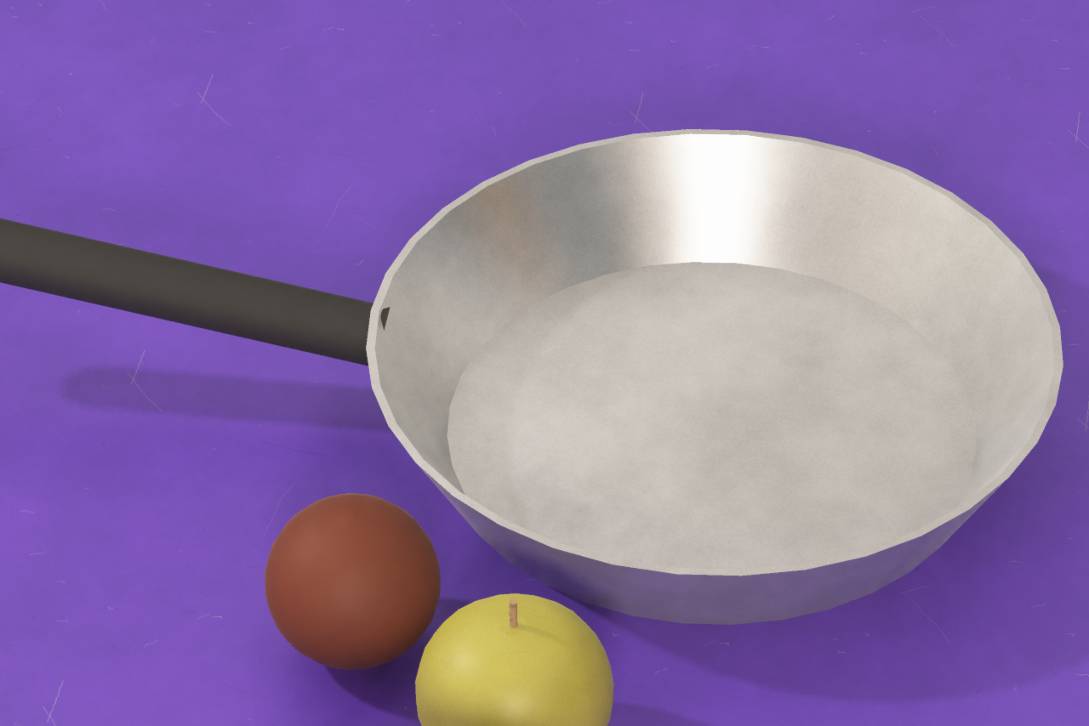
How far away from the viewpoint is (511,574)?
1.348 meters

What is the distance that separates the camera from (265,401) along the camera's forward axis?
1.418 m

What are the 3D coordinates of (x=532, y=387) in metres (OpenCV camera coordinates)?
(-0.004, 0.009, 1.417)

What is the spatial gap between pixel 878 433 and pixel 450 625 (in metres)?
0.212

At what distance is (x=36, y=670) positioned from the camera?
131.4 cm

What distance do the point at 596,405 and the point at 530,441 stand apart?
3.0 cm

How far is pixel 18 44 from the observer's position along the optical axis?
62.41 inches

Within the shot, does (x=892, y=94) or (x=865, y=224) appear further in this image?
(x=892, y=94)

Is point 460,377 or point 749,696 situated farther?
point 460,377

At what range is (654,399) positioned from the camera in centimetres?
141.1

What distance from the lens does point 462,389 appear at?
4.645 feet

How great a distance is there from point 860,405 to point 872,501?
5.1 cm

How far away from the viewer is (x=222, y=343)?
1.443 m

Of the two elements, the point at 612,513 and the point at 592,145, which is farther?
the point at 592,145

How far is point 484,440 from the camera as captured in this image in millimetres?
1395

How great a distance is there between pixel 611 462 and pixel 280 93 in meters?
0.257

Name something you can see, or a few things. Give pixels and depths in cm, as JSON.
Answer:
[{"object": "ball", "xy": [352, 581], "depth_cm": 127.5}]

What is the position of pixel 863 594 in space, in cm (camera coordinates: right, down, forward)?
(10.7, 7.8, 133.6)
